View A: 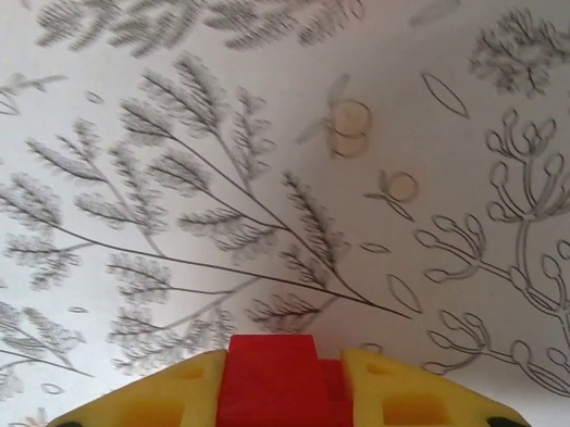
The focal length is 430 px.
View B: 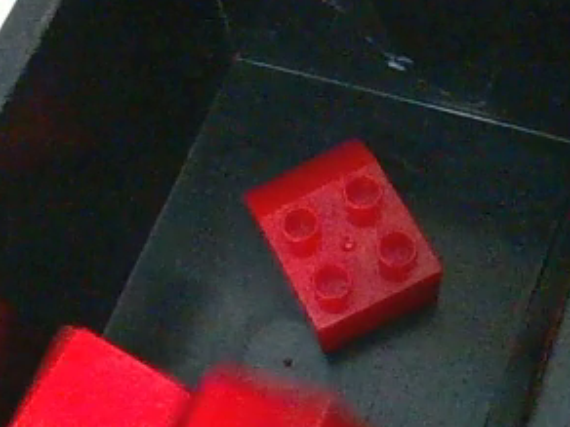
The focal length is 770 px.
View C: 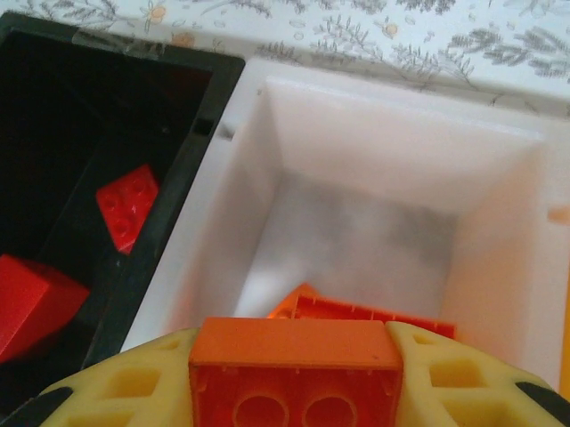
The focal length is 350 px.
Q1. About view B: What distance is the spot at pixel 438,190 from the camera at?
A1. 20.1 centimeters.

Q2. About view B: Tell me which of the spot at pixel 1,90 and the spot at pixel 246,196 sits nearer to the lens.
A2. The spot at pixel 1,90.

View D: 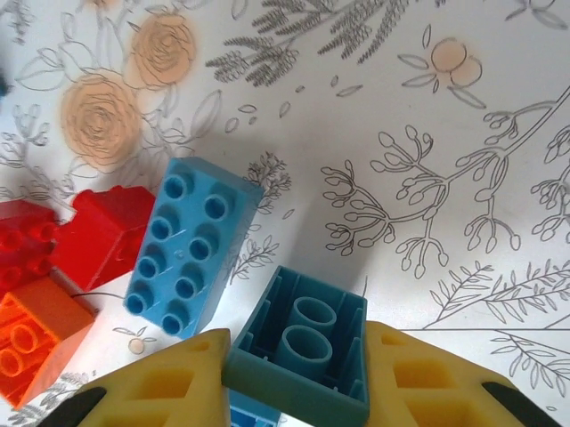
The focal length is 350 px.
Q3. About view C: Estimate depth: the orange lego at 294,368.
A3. 7.2 centimeters.

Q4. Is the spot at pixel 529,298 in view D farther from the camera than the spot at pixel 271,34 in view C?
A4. No.

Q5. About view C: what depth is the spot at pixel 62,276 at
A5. 18.5 centimeters.

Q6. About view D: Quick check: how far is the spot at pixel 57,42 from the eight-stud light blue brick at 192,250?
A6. 10.8 centimeters.

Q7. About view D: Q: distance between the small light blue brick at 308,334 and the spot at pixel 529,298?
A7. 8.4 centimeters.

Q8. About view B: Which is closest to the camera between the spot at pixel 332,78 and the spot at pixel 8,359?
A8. The spot at pixel 8,359.

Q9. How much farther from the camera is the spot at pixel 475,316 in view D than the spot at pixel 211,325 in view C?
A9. 4.7 centimeters.

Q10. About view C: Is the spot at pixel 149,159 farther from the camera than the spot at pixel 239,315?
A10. Yes.

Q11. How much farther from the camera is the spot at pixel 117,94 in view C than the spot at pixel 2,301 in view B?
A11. 2.8 centimeters.

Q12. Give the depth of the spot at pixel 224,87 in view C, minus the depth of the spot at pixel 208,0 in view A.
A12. 2.8 centimeters.

